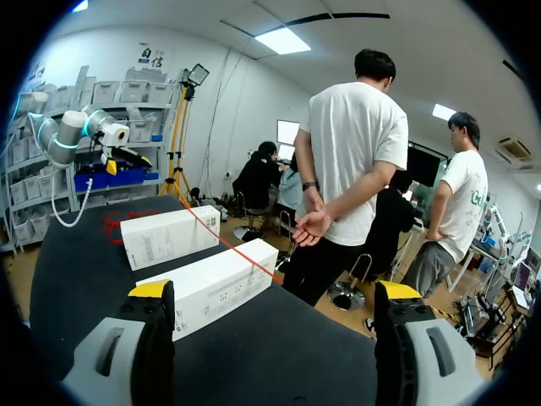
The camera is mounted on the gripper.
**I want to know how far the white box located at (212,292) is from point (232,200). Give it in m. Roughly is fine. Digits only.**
2.64

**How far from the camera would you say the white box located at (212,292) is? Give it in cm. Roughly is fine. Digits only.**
25

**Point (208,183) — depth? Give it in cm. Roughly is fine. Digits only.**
274

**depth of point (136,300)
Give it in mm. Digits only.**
64

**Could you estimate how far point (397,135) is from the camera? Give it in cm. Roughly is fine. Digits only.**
48

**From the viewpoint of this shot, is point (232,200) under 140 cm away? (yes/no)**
no

